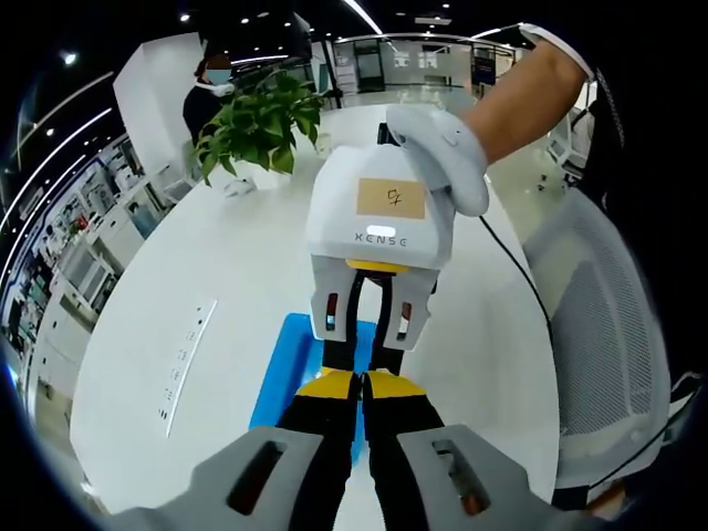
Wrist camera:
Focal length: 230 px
1. Check which of the point at (x=335, y=199) and the point at (x=300, y=382) is farther from the camera.
The point at (x=300, y=382).
2. Depth to the point at (x=363, y=107), please. No need to be exact.
136 cm.
3. How far do you reckon the point at (x=187, y=335) is from the point at (x=196, y=315)? No need to be exact.
5 cm.
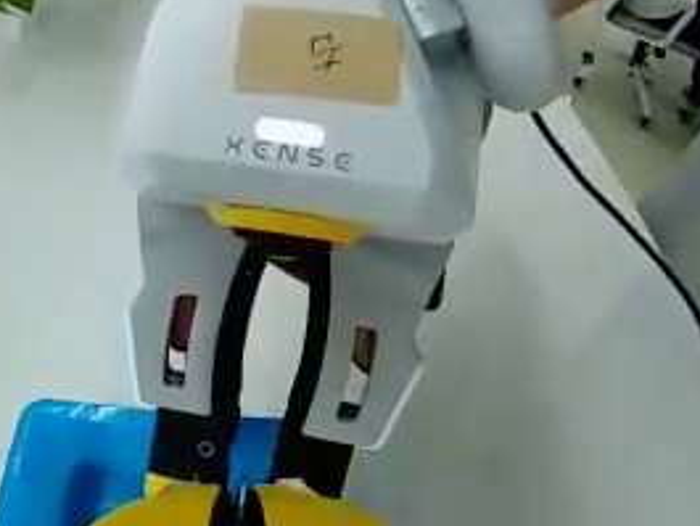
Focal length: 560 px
4. Check which of the point at (x=688, y=128) and the point at (x=291, y=188) is farther from the camera.
The point at (x=688, y=128).
5. Depth to the point at (x=577, y=67), please. No need to be exact.
232 cm.
6. How far do you reckon the point at (x=688, y=128) is from the point at (x=289, y=376)? No need to be exact.
247 cm.
